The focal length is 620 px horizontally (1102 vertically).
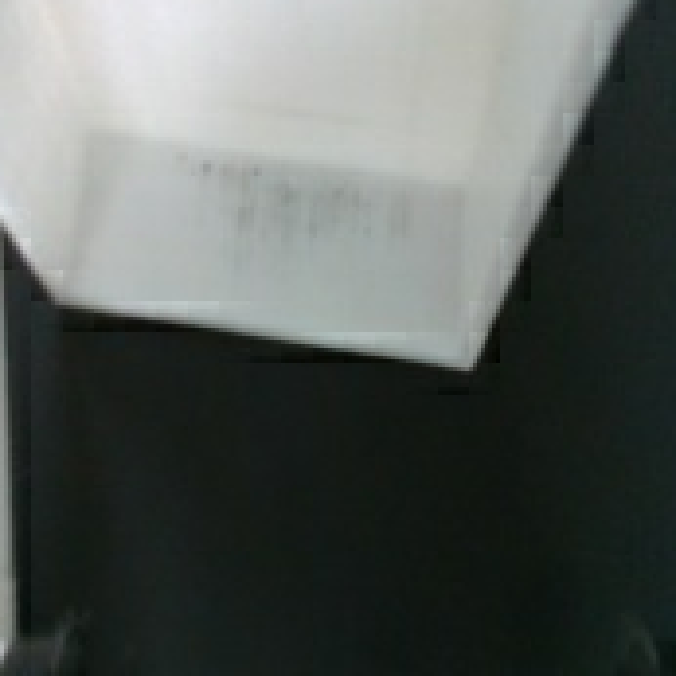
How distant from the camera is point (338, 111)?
0.444 ft

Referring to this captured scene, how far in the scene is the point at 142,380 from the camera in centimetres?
14.2

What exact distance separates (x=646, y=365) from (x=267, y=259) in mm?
88

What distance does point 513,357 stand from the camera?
144 millimetres

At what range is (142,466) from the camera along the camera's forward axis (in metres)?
0.138

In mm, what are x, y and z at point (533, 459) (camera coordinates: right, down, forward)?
(44, 15, 140)

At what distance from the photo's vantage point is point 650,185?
0.152 metres

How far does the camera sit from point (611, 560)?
0.136 meters

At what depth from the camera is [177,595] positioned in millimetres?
133

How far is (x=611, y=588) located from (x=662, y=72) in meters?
0.074

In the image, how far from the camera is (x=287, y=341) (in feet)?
0.472

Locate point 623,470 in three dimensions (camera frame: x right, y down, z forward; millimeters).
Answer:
(64, 17, 140)

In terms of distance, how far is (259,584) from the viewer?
13.4 cm

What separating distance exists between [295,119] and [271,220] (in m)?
0.016

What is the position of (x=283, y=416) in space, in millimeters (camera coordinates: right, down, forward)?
(-13, 10, 141)

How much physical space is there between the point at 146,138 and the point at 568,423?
0.346 ft

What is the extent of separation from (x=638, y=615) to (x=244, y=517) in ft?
0.282

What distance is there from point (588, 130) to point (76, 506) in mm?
131
